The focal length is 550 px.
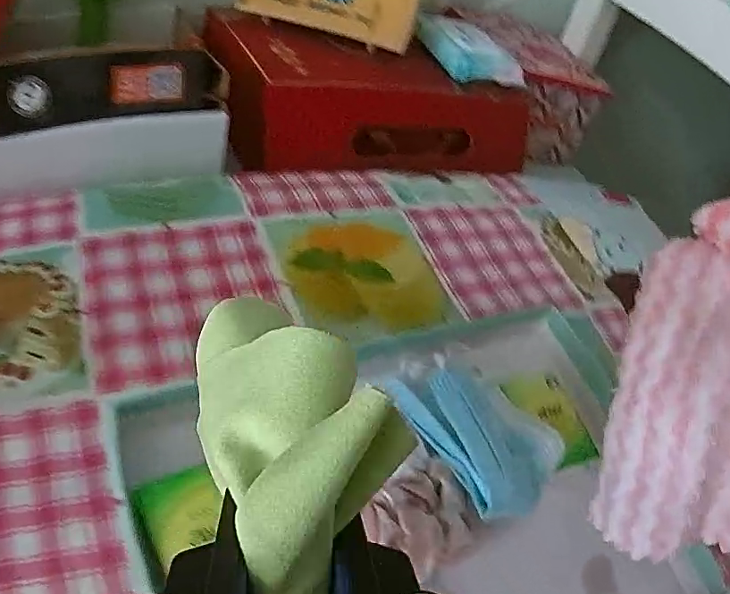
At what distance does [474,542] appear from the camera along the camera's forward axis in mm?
260

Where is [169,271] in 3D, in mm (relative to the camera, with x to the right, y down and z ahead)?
(-122, -18, 330)

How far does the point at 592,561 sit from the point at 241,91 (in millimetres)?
503

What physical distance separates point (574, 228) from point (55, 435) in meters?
0.465

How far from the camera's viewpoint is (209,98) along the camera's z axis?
0.421m

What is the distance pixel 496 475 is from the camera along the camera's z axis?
231mm

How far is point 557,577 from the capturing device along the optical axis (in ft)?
0.842

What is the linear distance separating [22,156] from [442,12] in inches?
24.56

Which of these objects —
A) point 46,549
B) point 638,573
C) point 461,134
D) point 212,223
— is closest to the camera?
point 46,549

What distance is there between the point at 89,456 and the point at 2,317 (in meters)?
0.111

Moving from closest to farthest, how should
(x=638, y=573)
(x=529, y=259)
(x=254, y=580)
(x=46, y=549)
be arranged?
(x=254, y=580) → (x=46, y=549) → (x=638, y=573) → (x=529, y=259)

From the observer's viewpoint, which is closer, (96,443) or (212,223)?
(96,443)

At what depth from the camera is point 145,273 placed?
324 mm

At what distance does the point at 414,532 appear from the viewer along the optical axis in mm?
221

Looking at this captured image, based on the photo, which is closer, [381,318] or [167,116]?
[381,318]

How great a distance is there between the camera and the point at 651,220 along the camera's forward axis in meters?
0.577

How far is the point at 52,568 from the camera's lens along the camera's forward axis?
0.634ft

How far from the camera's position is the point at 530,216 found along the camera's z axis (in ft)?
1.603

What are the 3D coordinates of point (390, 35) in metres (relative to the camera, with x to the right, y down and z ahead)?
(0.035, -0.287, 0.555)

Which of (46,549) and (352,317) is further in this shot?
(352,317)

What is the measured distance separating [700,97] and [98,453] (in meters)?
1.373

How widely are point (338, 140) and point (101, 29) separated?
327 mm

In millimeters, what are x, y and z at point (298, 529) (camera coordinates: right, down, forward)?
(-10, 38, 84)
